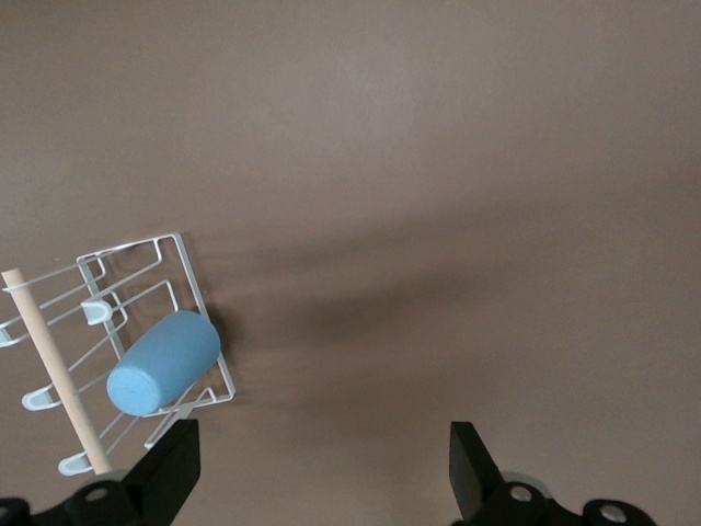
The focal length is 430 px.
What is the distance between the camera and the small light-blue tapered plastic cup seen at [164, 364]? It's roughly 16.6 in from the lens.
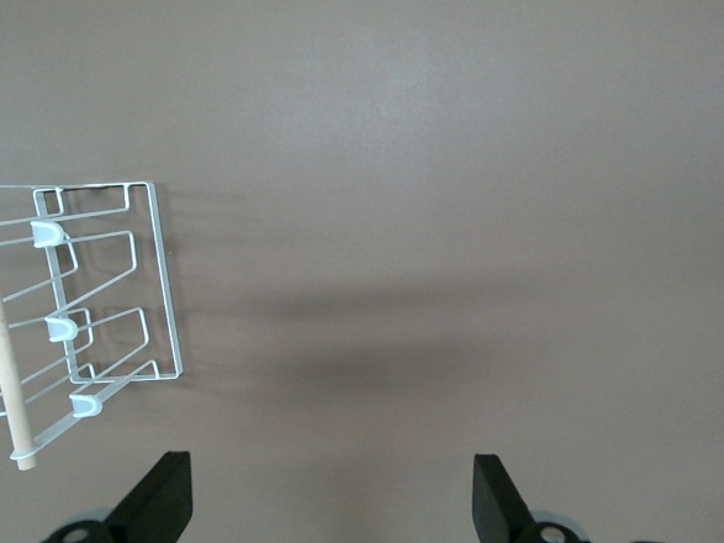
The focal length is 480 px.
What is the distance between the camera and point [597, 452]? It's roughly 22.2 in from the lens.
